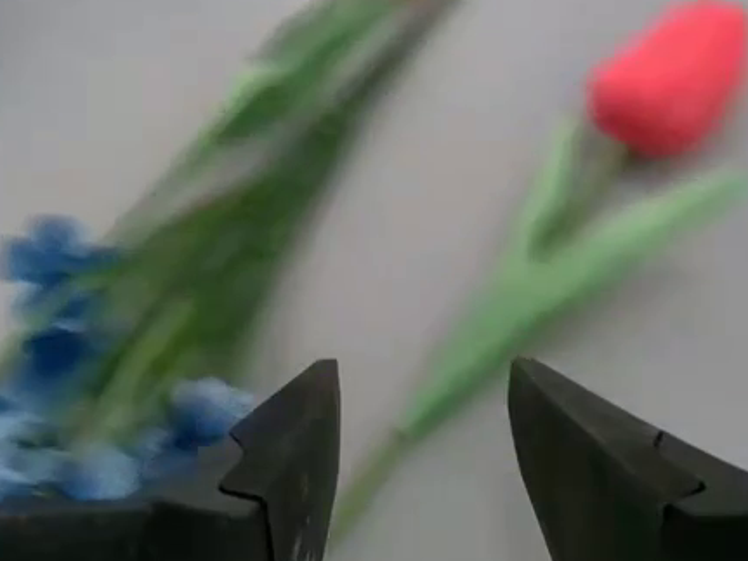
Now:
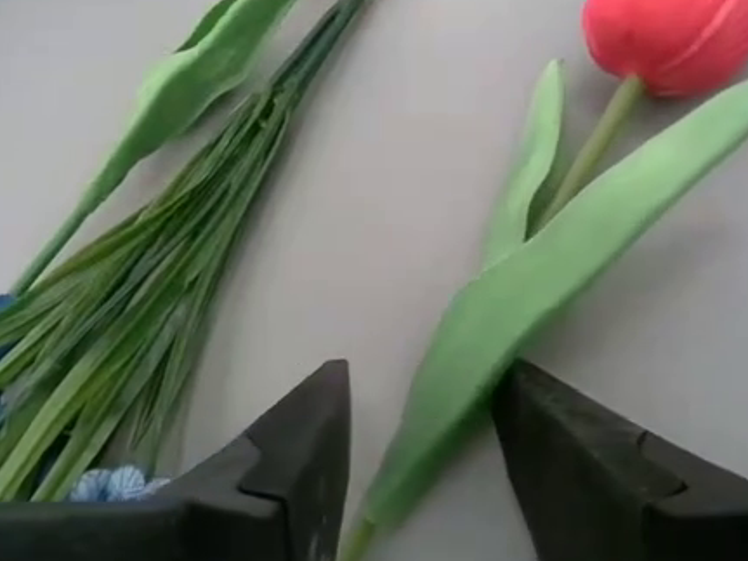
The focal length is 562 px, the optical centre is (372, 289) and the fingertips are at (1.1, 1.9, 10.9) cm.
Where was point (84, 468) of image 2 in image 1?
[185, 379]
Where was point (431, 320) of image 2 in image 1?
[450, 307]
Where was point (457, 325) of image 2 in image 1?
[470, 318]
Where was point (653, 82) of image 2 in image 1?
[635, 149]
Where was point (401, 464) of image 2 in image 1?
[424, 400]
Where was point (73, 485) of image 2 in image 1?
[178, 391]
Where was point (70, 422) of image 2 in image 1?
[173, 345]
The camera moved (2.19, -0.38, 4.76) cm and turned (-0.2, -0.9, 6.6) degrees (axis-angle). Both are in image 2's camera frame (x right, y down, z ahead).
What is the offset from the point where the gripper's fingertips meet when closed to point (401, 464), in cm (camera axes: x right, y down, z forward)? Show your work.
Same point in image 1: (424, 400)
Lens distortion: small
With the camera's turn undone = (424, 400) rotated by (0.2, 0.9, -6.6) degrees = (445, 391)
Parallax in y = 391 - 464 = -73 px
Pixels from centre = 391 - 289 = 102 px
Depth = (focal length × move down - pixels from centre × move ahead) / parallax = (562 × (-0.38) - 102 × 4.76) / (-73) = (-213.56 - 485.52) / (-73) = -699.08 / (-73) = 9.6 cm
Right of the camera = (x - centre x) × depth / focal length = (401 - 372) × 9.6 / 562 = 0.5 cm
Down from the camera = (y - centre y) × depth / focal length = (464 - 289) × 9.6 / 562 = 3.0 cm
From the fingertips = (right, down, depth) - fingertips = (0.5, 3.0, 9.6) - (1.1, 1.9, 10.9) = (-0.6, 1.1, -1.3) cm
Between the fingers? yes
